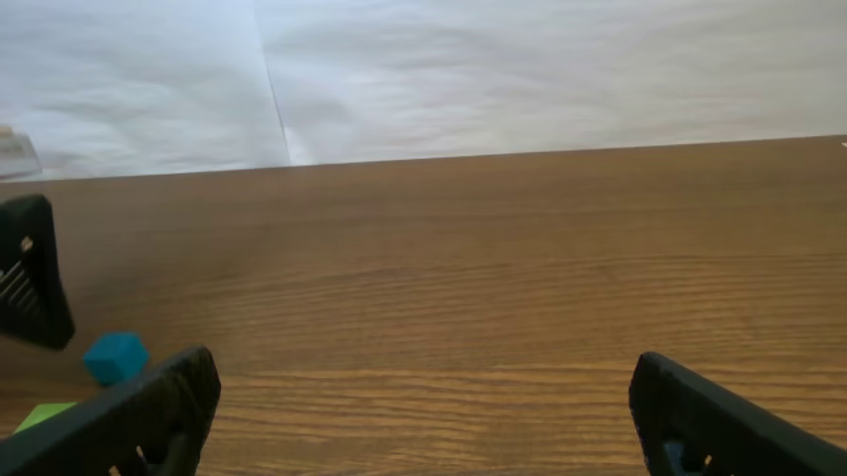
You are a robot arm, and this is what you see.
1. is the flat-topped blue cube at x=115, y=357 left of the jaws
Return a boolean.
True
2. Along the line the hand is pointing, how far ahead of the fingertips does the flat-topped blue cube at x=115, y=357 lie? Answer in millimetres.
129 mm.
